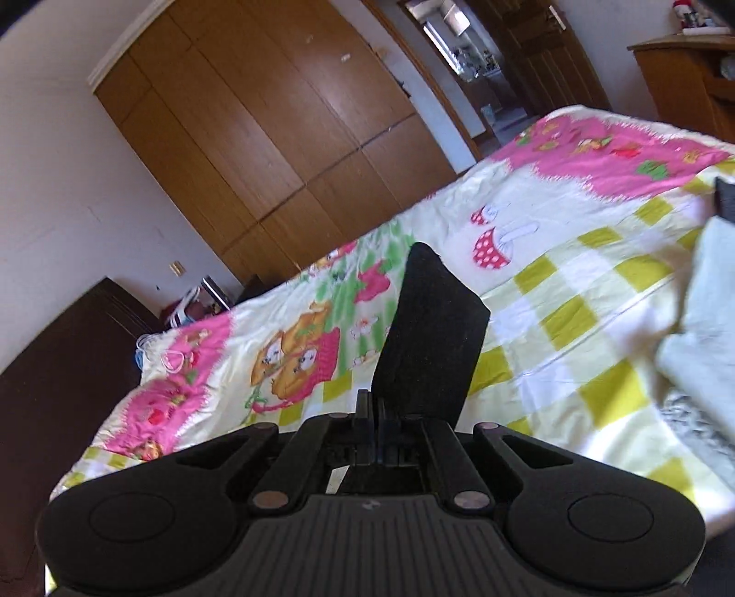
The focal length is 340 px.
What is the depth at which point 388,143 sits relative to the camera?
1920mm

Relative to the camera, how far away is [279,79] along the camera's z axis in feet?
5.456

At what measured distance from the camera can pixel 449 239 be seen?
0.663 meters

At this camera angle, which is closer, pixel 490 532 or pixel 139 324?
pixel 490 532

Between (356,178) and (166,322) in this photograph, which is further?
(356,178)

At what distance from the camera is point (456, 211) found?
763 mm

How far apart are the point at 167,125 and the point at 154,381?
1799 millimetres

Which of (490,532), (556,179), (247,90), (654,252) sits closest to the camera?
(490,532)

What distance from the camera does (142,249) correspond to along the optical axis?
161.6 centimetres

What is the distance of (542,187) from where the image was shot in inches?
23.16

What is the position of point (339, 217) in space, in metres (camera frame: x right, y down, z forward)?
(-0.194, -0.652, 2.147)

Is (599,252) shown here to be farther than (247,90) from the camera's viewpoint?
No

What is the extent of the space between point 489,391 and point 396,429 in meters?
0.267

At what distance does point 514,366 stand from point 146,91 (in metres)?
2.658

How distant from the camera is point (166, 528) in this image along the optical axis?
4.3cm

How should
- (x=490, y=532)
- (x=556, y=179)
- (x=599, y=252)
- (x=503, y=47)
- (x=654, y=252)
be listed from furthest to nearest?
(x=503, y=47), (x=556, y=179), (x=599, y=252), (x=654, y=252), (x=490, y=532)

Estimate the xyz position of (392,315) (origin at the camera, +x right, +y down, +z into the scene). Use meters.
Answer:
(0.038, -0.006, 0.575)

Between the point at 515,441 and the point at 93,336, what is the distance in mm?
1517

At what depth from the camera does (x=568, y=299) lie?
347 mm

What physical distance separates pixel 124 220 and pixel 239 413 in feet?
5.377

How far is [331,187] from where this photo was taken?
204.6cm

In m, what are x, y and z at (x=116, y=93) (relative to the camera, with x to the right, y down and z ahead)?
(-1.832, -1.632, 1.562)

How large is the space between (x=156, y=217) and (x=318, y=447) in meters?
2.321
